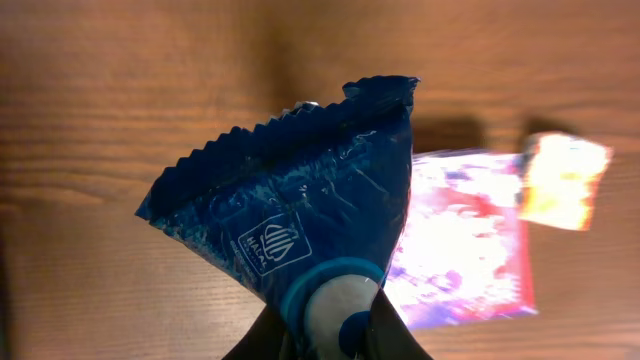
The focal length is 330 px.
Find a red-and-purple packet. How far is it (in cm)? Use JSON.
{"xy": [458, 279], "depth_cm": 21.9}
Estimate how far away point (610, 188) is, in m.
0.29
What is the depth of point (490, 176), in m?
0.22
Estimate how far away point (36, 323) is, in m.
0.25
